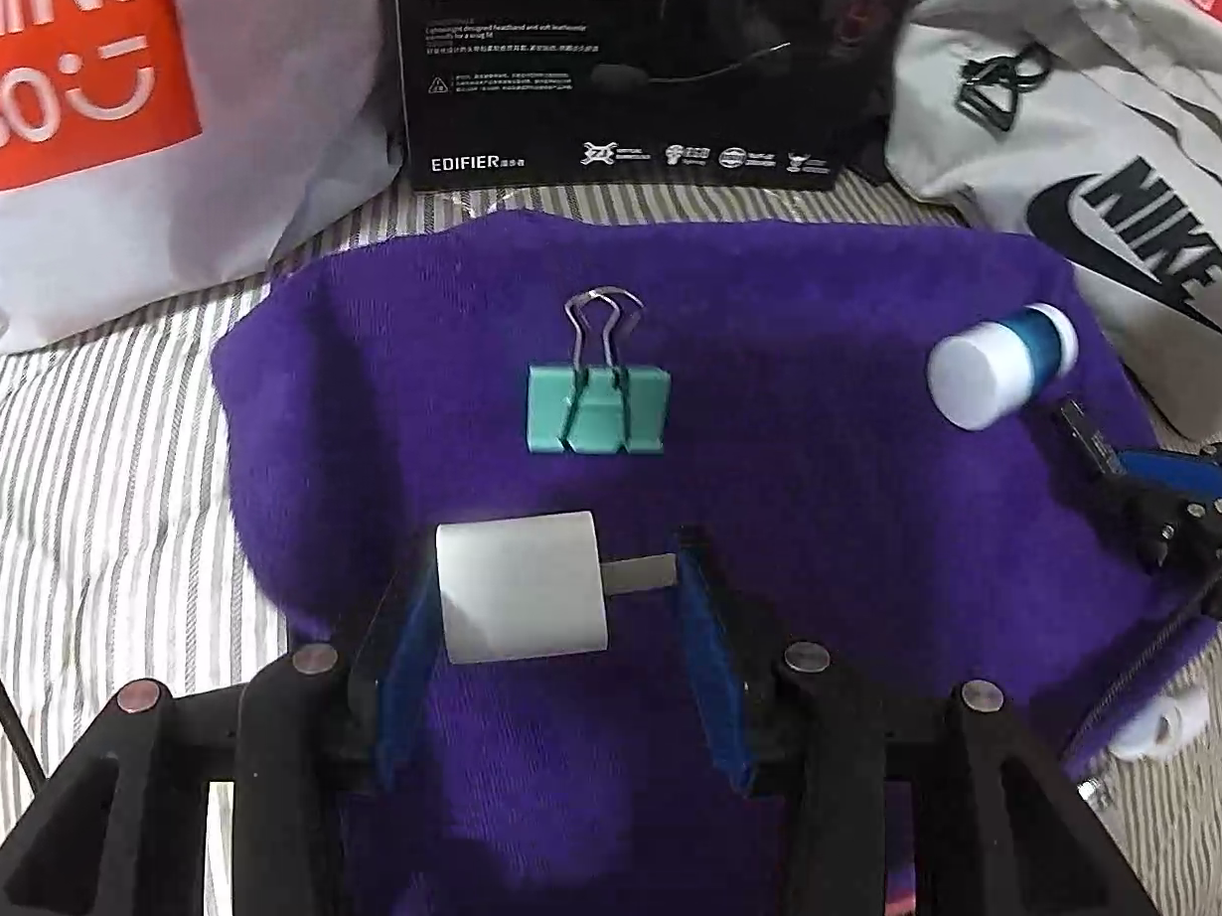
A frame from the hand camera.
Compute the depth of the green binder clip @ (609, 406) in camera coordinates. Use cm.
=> ~18.1 centimeters.
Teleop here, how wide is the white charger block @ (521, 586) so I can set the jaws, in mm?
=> ~27 millimeters.
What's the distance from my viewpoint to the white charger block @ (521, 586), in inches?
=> ~3.9 inches.
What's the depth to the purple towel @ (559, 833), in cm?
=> ~12.8 centimeters.
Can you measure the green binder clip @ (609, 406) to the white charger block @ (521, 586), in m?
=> ~0.089 meters.
